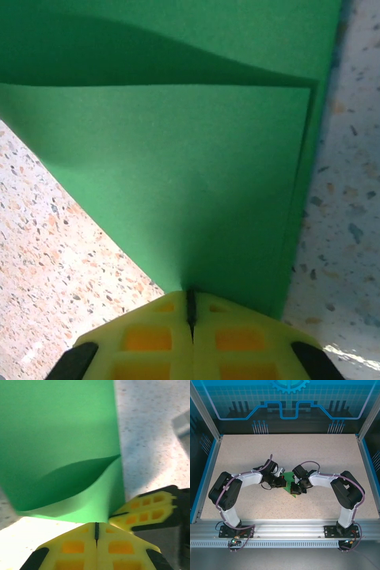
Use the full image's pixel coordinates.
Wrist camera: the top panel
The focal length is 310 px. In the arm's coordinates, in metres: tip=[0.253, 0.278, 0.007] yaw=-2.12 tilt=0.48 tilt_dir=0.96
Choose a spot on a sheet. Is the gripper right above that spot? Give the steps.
Sheet: pixel (172, 174)
Spot straight below the gripper: (196, 305)
Offset right in the picture ≈ -0.004 m
Offset up in the picture ≈ 0.043 m
Picture right, in the arm's axes = (cos(yaw), sin(yaw)) = (cos(-2.12), sin(-2.12)) = (-0.522, -0.853)
Picture up, in the arm's axes = (-sin(yaw), cos(yaw)) = (0.853, -0.522)
Move = offset right · picture right + offset up · picture up = -0.004 · (-0.522, -0.853) + 0.043 · (0.853, -0.522) = (0.039, -0.019) m
Target = tip + move = (0.253, 0.278) + (0.039, -0.019) = (0.292, 0.259) m
Length of the move = √(0.039² + (-0.019)²) = 0.043 m
Lined up (within 0.02 m)? 0.043 ≥ 0.02, so no
